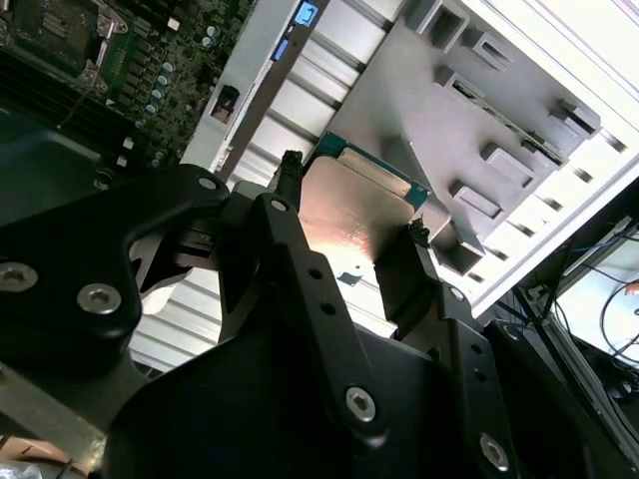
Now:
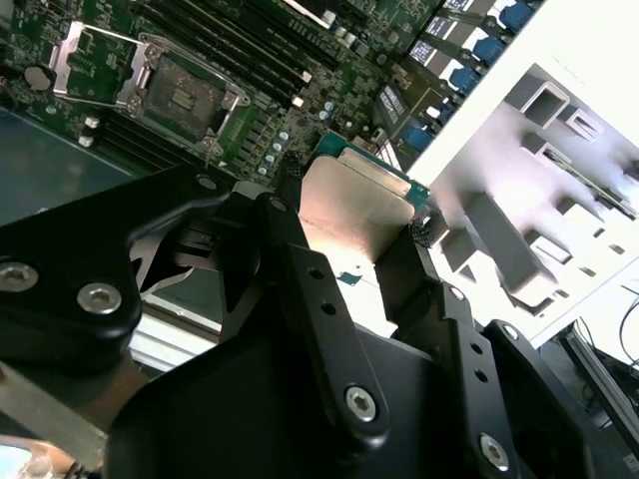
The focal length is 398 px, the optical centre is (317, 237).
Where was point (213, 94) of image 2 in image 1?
[85, 18]
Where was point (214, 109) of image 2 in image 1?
[89, 36]
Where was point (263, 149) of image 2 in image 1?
[150, 84]
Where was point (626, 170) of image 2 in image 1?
[551, 110]
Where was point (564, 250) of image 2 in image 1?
[493, 203]
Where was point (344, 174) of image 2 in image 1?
moved
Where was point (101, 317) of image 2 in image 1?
on the gripper
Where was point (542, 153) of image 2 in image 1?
[452, 85]
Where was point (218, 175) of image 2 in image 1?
[105, 114]
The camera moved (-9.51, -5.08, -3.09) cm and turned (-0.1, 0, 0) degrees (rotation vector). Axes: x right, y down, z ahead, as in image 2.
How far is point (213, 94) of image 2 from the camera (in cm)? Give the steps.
In image 1: (85, 18)
Lens distortion: small
Without the rotation = (85, 18) rotated by (0.1, 0, 0) degrees = (85, 17)
Disparity in x = 85 - 213 = -128 px
Pixels from centre = 85 - 317 = -232 px
Depth = (focal length × move right - pixels from centre × move ahead) / disparity = (398 × (-9.51) - (-232) × (-3.09)) / (-128) = (-3784.98 - 716.88) / (-128) = -4501.86 / (-128) = 35.2 cm
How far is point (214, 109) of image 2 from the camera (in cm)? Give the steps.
In image 1: (89, 36)
Lens distortion: small
Without the rotation = (89, 36) rotated by (0.1, 0, 0) degrees = (89, 35)
Disparity in x = 89 - 214 = -125 px
Pixels from centre = 89 - 317 = -228 px
Depth = (focal length × move right - pixels from centre × move ahead) / disparity = (398 × (-9.51) - (-228) × (-3.09)) / (-125) = (-3784.98 - 704.52) / (-125) = -4489.5 / (-125) = 35.9 cm
